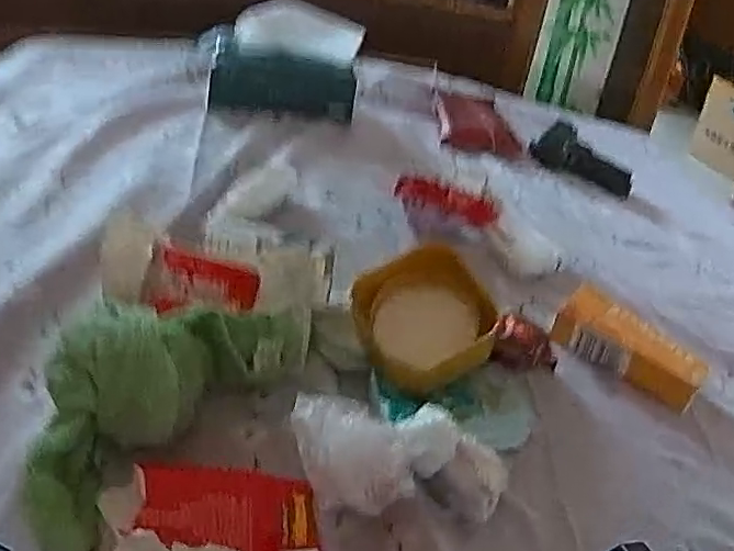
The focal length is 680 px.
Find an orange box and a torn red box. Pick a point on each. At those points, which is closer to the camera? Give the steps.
Orange box: pixel (629, 352), depth ≈ 38.1 cm
Torn red box: pixel (223, 533), depth ≈ 25.6 cm
Compare the depths: 25.6 < 38.1
Closer to the camera: torn red box
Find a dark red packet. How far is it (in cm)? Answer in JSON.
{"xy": [475, 122], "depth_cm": 66.1}
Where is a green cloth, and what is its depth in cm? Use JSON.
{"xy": [140, 380], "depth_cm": 27.3}
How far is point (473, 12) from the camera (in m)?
0.90
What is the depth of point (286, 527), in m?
0.27
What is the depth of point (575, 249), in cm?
51.6
